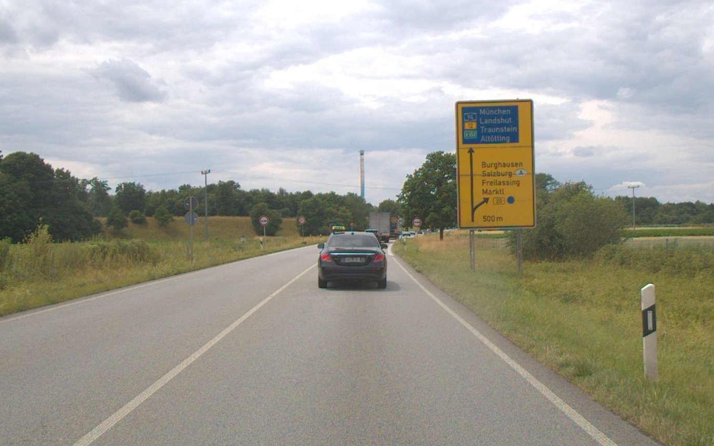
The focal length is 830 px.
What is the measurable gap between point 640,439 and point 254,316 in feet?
31.8

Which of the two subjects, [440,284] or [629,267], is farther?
[629,267]

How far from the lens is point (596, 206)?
35.4 meters

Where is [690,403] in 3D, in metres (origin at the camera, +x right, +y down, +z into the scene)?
(2.77, 1.43, 6.88)

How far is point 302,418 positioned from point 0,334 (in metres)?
7.30

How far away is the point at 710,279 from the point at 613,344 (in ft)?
39.6

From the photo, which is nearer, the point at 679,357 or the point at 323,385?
the point at 323,385

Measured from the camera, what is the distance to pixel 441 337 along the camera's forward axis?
40.2ft

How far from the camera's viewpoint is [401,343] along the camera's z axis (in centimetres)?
1152

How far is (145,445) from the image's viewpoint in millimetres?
6069

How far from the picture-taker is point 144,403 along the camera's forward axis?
7.57 metres

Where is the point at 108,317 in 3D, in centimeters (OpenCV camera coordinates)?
(-443, 161, 1494)

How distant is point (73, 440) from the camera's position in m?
6.18

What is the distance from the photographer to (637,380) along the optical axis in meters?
7.78

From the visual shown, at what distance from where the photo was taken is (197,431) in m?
6.44

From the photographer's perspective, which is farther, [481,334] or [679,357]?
[481,334]

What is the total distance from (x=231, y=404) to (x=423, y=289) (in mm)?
15131

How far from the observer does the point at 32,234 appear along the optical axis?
29899 millimetres

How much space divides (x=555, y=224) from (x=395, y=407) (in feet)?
106

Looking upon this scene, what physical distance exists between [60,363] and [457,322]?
6.86 m

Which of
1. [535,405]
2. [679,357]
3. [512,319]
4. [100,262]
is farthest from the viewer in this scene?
[100,262]

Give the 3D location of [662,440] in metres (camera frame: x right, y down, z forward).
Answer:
(2.27, 1.55, 6.17)

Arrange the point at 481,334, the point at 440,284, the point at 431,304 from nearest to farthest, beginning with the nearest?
1. the point at 481,334
2. the point at 431,304
3. the point at 440,284
